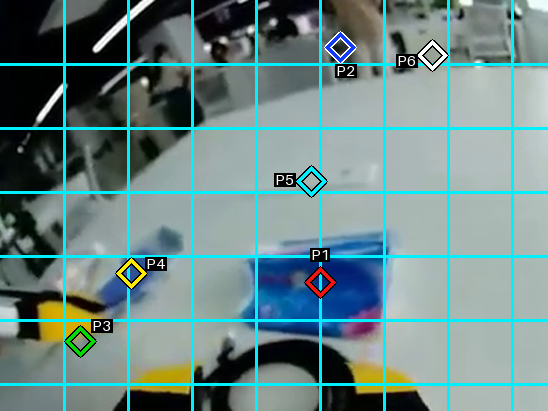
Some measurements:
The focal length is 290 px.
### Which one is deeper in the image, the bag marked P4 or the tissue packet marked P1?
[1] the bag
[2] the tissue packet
[1] the bag

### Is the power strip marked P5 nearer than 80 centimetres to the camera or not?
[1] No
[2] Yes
[2] Yes

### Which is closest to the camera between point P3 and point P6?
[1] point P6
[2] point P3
[2] point P3

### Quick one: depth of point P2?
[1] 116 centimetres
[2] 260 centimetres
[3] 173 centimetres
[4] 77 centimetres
[2] 260 centimetres

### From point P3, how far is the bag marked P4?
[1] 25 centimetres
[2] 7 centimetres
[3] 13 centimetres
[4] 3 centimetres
[3] 13 centimetres

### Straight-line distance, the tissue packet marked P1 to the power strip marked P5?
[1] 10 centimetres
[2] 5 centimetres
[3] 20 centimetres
[3] 20 centimetres

